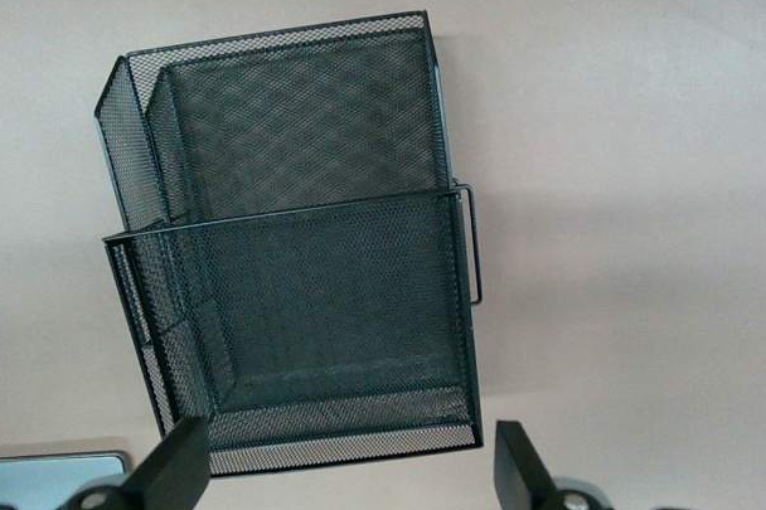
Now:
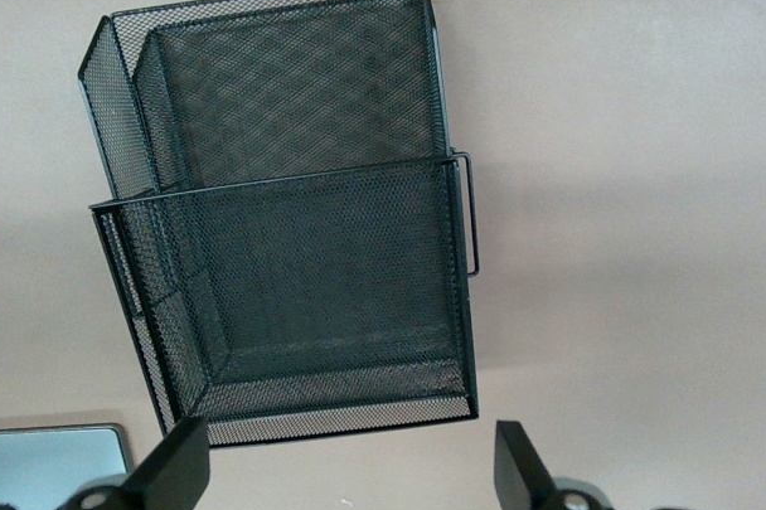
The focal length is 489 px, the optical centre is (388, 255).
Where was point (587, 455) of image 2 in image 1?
[595, 483]
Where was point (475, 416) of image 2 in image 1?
[480, 444]
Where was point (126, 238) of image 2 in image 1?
[137, 269]
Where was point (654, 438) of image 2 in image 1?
[662, 467]
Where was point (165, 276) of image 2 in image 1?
[174, 305]
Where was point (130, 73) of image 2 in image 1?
[143, 109]
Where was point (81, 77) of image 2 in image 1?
[97, 115]
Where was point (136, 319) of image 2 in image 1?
[145, 348]
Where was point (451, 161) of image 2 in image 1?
[453, 194]
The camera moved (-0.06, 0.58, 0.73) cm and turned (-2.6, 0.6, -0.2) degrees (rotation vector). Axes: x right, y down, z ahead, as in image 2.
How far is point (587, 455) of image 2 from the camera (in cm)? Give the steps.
In image 1: (595, 483)
Lens distortion: small
Corrected for the turn = (595, 483) rotated by (2.6, -0.6, 0.2) degrees = (584, 456)
Parallax in x = 584 − 587 = -3 px, too small to triangulate
Depth by eye ≈ 55.6 cm
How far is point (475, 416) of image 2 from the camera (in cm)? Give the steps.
In image 1: (480, 444)
Lens distortion: small
Corrected for the turn = (480, 444) rotated by (2.6, -0.6, 0.2) degrees = (473, 419)
Parallax in y = 419 − 416 = 3 px, too small to triangulate
Depth by eye ≈ 37.9 cm
